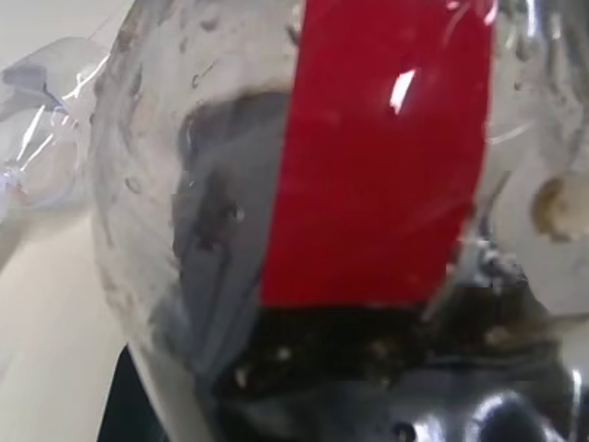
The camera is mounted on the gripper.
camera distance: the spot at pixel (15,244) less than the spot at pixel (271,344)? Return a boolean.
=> False
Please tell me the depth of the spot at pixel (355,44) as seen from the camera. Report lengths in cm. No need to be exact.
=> 6
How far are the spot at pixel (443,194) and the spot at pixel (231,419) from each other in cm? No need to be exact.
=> 3
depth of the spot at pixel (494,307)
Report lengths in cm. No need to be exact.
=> 7
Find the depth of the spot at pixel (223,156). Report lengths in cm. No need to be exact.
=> 7
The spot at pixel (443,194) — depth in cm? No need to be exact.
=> 6
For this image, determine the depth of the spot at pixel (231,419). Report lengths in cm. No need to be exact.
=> 6
